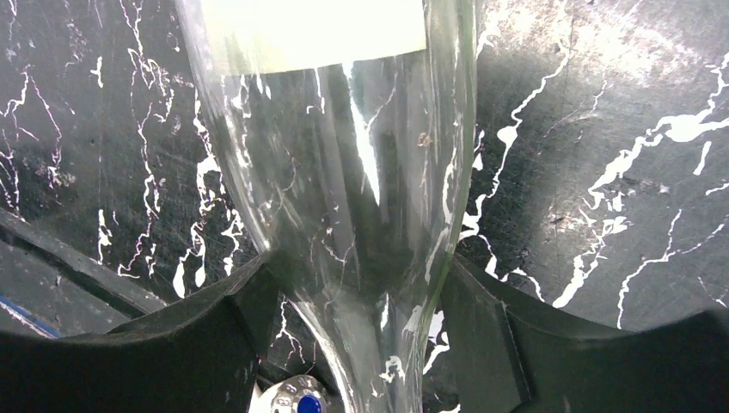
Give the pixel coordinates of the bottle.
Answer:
[335, 129]

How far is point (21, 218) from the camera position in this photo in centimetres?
27.1

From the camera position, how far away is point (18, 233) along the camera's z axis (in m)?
0.285

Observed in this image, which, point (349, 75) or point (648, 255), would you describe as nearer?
point (349, 75)

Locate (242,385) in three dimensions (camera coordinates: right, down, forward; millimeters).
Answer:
(-33, 47, 98)

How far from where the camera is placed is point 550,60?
0.132m

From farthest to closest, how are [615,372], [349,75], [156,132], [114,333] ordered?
[156,132] → [349,75] → [114,333] → [615,372]

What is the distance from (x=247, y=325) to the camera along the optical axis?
10.2cm

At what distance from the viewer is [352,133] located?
10.0 cm

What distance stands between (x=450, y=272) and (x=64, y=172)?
25.3 centimetres

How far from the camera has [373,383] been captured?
0.427 feet

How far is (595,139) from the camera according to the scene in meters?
0.135

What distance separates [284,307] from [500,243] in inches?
4.87

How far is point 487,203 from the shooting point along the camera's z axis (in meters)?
0.155

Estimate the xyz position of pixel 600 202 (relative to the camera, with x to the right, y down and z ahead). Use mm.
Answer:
(90, -3, 141)

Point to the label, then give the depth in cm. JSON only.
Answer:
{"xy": [314, 22], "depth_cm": 9.2}

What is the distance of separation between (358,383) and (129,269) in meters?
0.197
